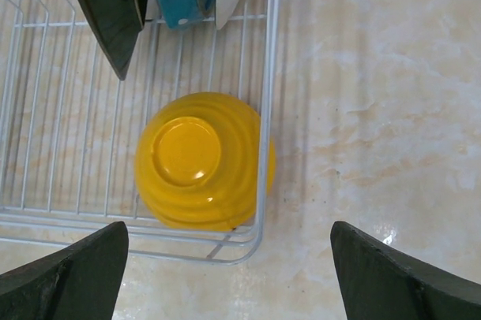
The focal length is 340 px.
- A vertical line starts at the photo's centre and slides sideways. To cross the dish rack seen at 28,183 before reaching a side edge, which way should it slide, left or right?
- left
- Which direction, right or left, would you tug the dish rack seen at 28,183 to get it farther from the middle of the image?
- left
